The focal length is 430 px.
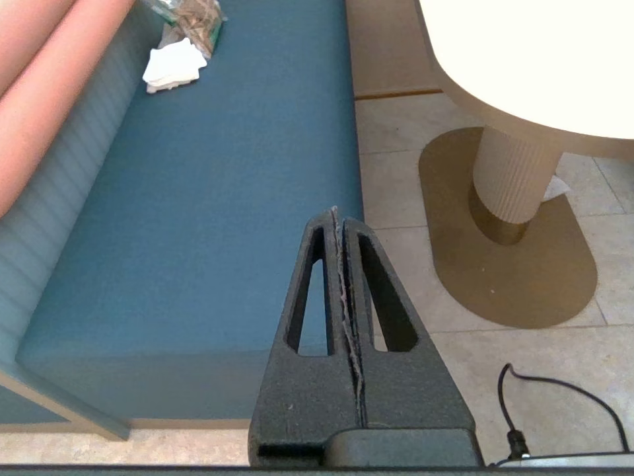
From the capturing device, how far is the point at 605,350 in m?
1.077

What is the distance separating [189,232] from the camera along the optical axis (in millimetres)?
753

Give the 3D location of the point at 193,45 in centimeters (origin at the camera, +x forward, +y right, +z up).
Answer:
(110.0, -32.0, 49.5)

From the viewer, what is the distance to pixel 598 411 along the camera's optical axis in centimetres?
99.9

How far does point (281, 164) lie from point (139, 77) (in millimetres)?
503

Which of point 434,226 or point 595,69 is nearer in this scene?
point 595,69

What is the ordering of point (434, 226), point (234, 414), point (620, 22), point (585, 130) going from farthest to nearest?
point (434, 226) > point (234, 414) > point (620, 22) > point (585, 130)

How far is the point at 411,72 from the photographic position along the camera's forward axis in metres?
1.676

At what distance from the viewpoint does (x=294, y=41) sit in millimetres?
1102

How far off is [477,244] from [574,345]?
1.181 feet

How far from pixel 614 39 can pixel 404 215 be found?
38.00 inches

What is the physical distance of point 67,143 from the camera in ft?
2.611

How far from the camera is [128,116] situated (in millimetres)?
995

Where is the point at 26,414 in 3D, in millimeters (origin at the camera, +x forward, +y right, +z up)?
(877, -620, -377)

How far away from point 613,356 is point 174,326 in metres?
1.038

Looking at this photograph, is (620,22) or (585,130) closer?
(585,130)

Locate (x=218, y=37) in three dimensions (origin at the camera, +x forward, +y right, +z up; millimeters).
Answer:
(1166, -268, 547)

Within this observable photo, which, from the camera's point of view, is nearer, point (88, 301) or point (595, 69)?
point (595, 69)

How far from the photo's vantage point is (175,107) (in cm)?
99.0

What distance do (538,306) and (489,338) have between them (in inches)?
6.31

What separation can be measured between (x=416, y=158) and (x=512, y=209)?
47.1 cm

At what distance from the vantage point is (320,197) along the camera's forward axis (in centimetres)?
76.0

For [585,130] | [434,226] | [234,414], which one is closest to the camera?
[585,130]
